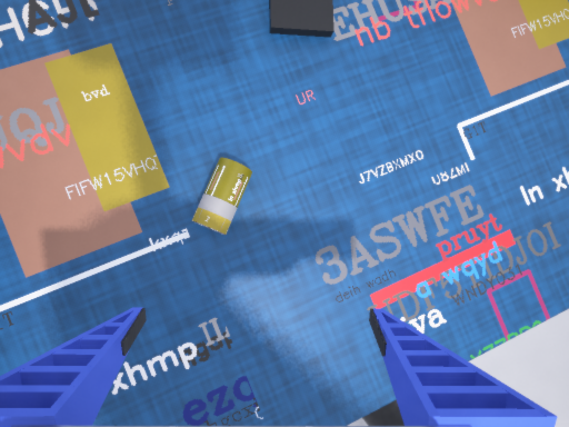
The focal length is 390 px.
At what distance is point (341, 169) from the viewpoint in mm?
308

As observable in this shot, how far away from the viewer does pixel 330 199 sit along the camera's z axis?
0.305m

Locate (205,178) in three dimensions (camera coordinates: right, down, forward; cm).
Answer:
(-6.0, -2.6, 29.1)

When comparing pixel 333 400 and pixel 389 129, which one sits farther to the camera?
pixel 389 129

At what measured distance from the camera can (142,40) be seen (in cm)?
29.2

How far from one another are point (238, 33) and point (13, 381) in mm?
272

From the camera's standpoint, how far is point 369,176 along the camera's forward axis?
31.1 centimetres

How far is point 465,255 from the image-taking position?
0.319 m

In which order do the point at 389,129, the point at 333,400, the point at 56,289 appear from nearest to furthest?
1. the point at 56,289
2. the point at 333,400
3. the point at 389,129

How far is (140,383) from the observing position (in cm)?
27.3

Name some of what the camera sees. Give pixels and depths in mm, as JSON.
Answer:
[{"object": "tile", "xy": [301, 17], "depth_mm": 303}, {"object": "battery", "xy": [222, 196], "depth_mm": 266}]

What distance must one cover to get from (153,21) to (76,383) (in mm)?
269

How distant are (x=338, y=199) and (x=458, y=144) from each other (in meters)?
0.116

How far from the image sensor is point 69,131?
0.279 metres

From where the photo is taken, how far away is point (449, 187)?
0.321 metres

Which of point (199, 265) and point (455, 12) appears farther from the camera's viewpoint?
point (455, 12)

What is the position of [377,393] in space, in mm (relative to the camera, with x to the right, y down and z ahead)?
(72, 139, 298)

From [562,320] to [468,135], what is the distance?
0.994 metres
